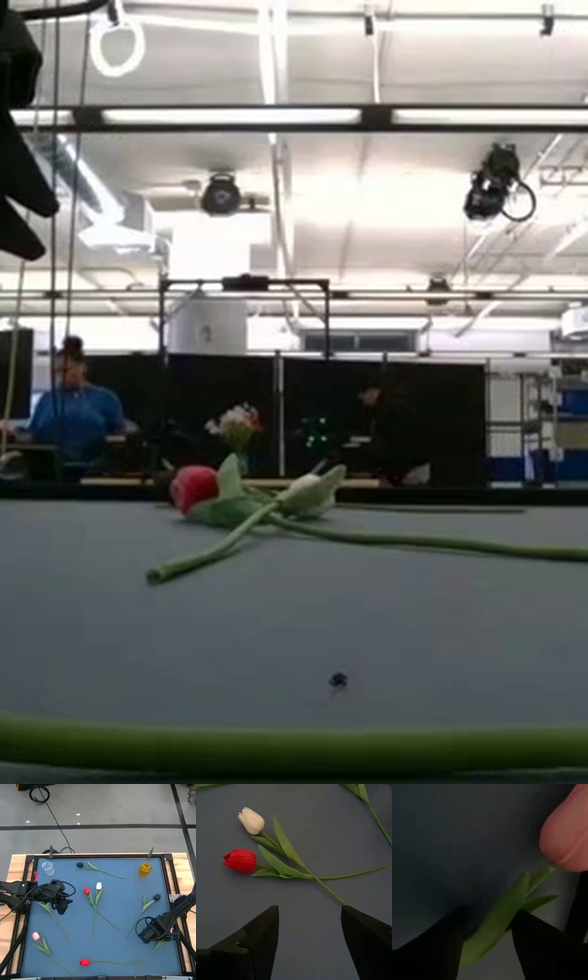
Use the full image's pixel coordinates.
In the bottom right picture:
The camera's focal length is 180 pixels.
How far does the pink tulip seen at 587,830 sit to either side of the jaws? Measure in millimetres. 36 mm to the right, roughly.
